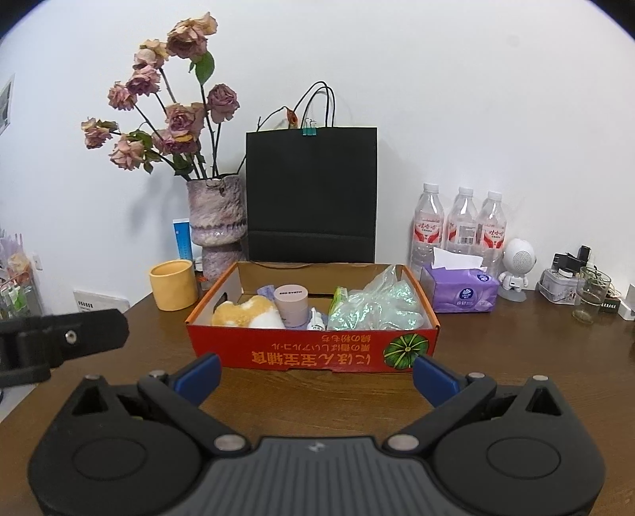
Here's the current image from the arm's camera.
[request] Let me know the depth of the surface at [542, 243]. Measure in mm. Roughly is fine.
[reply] 565
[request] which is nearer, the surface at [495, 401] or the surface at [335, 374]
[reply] surface at [495, 401]
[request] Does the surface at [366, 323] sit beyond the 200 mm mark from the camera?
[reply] yes
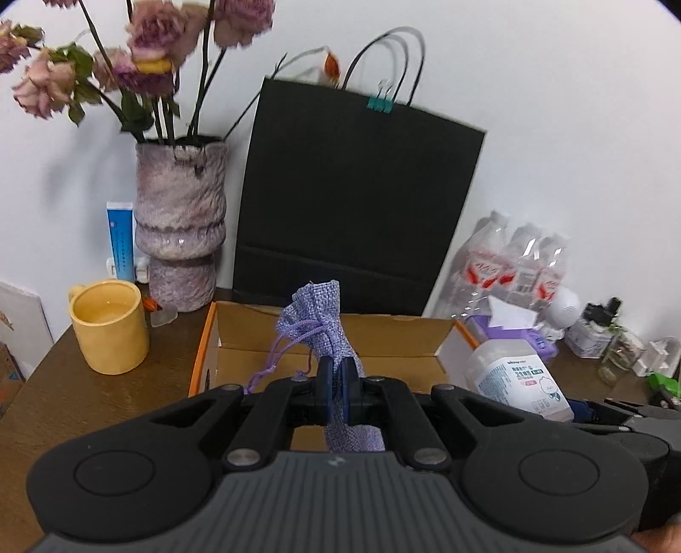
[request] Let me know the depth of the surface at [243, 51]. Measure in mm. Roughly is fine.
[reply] 346
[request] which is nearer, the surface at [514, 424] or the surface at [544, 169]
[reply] surface at [514, 424]
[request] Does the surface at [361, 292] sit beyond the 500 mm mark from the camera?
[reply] no
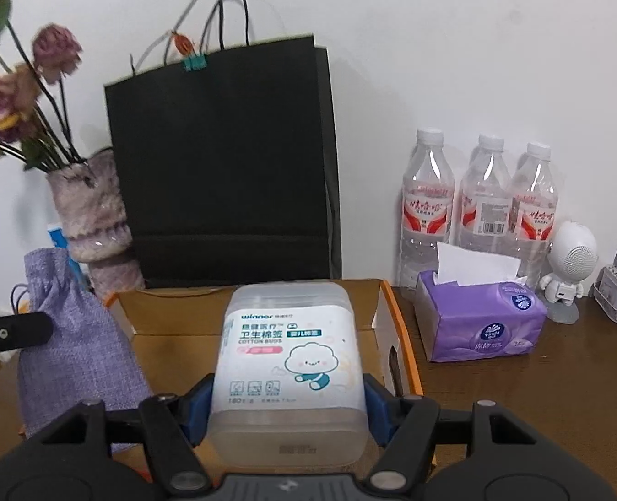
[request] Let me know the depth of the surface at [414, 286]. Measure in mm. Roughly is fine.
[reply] 430
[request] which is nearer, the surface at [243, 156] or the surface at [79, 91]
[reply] surface at [243, 156]
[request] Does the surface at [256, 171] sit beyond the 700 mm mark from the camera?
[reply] no
